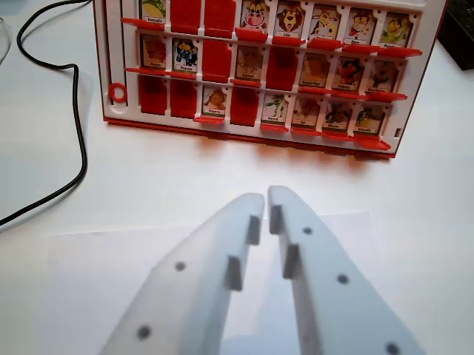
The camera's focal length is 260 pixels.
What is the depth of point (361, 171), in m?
0.27
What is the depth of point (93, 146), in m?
0.27
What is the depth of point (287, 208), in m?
0.09
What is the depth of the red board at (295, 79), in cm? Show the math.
Physical span ≈ 30.5 cm
Edge pixels: (100, 79), (421, 79)
Apparent span = 421 − 100 = 321 px
Distance = focal length × physical span ÷ apparent span = 260 × 30.5 ÷ 321 = 24.7 cm
